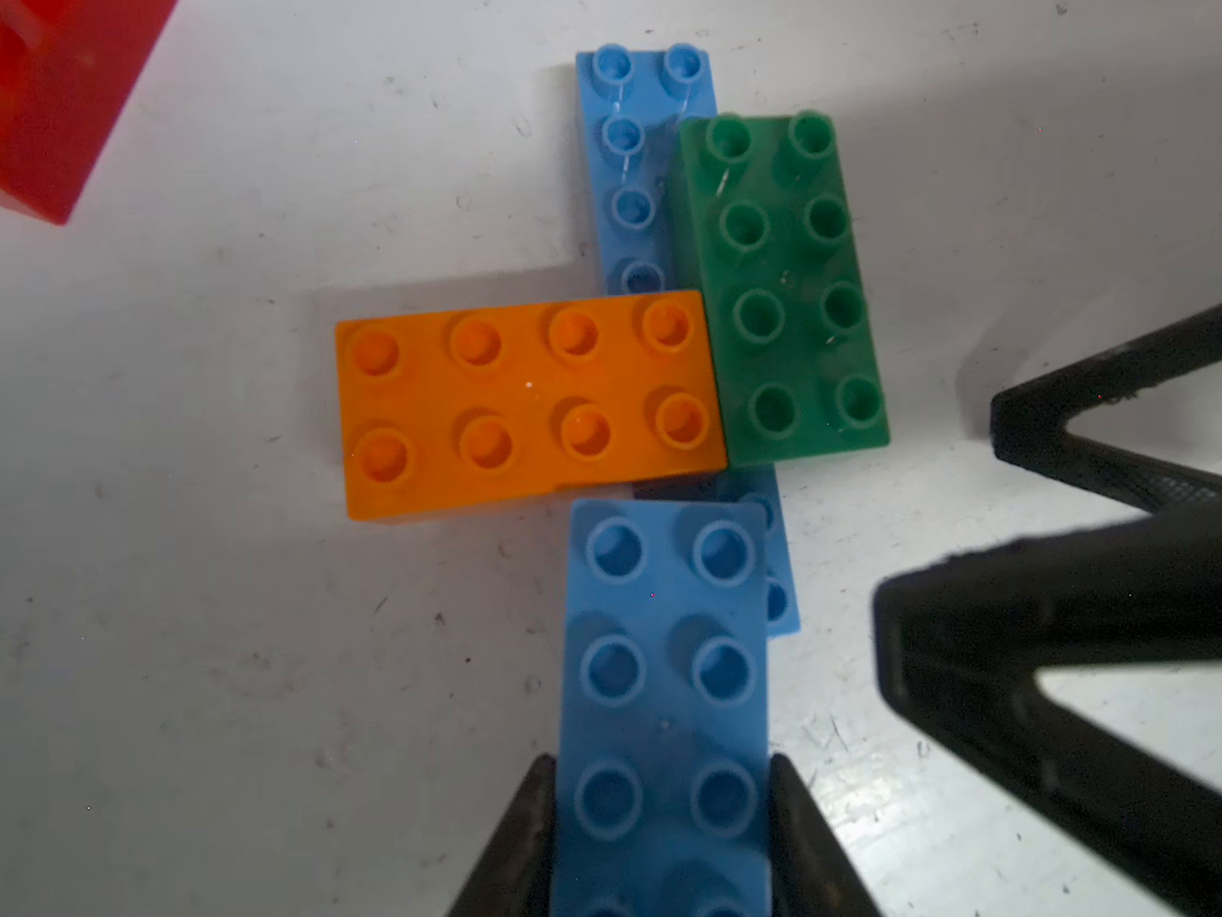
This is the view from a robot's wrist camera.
the orange brick at pixel <525, 400>_width (cm)	3
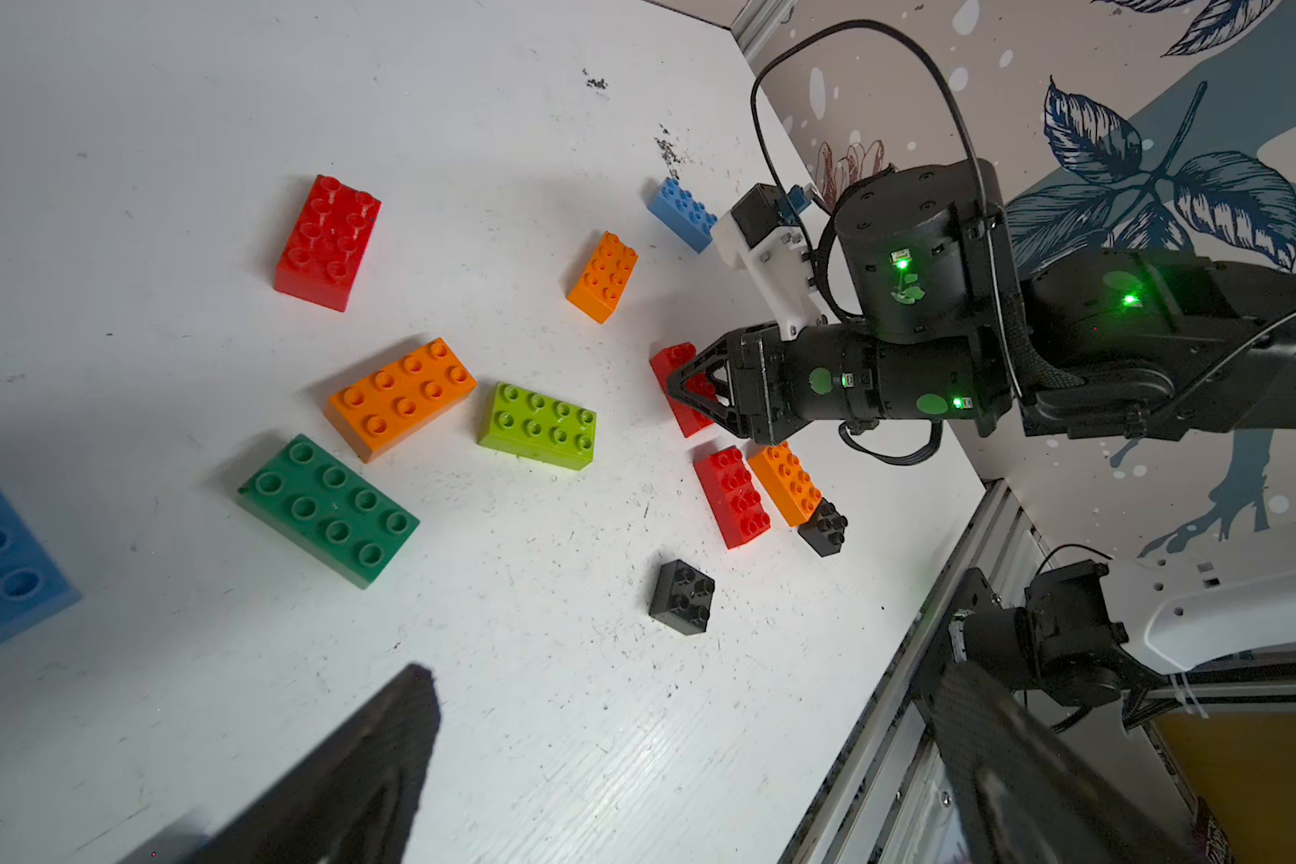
the small black square brick at pixel <682, 592>_width (cm)	4
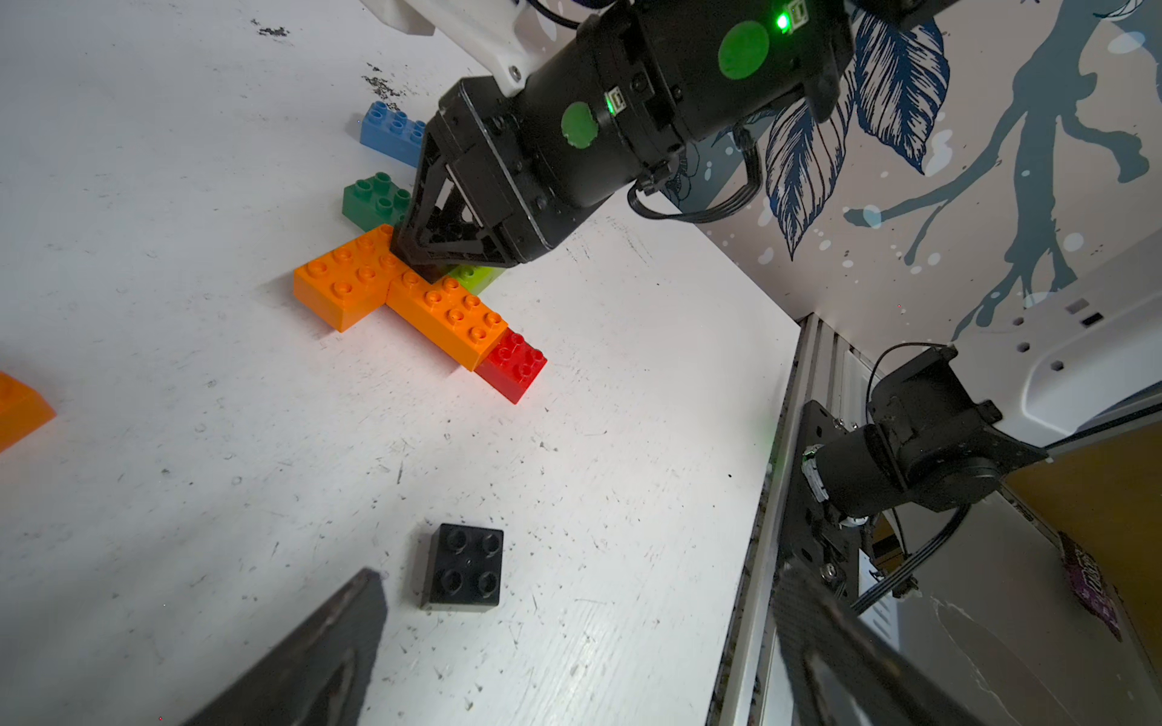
the orange lego brick at pixel <442, 308>_width (cm)	3
